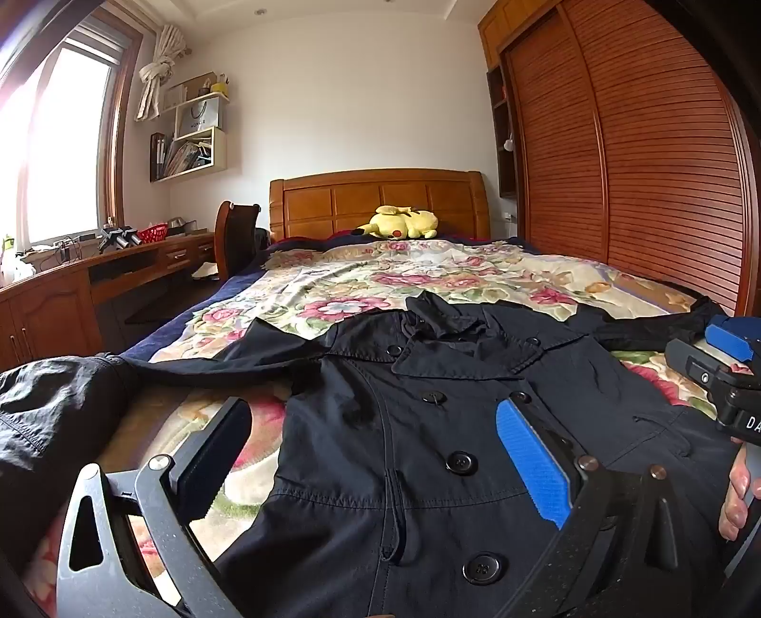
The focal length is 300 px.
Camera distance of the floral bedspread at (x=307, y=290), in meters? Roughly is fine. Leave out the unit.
0.85
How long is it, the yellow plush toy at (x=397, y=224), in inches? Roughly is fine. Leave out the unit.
15
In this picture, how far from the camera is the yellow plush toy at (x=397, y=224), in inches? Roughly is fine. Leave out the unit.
61
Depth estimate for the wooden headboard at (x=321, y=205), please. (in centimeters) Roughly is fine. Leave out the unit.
171
